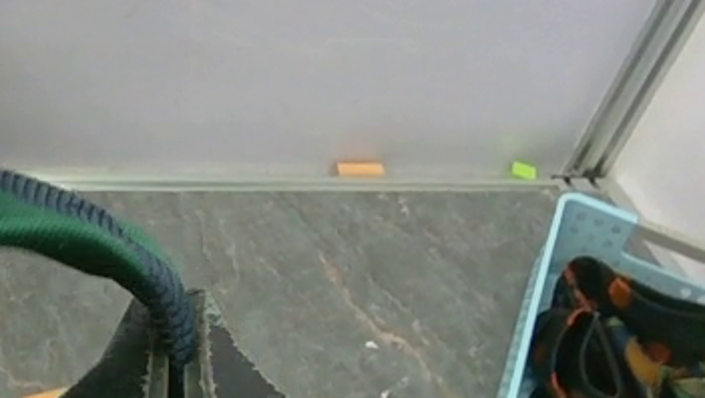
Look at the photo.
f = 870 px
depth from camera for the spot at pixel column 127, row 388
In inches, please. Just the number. 3.7
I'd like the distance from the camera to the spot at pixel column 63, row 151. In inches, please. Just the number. 32.1
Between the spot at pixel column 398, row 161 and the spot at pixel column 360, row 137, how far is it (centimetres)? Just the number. 6.1
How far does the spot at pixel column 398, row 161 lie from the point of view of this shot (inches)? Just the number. 37.4
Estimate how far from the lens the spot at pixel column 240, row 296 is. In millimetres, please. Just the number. 706
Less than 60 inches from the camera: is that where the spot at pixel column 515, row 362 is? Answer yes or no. Yes
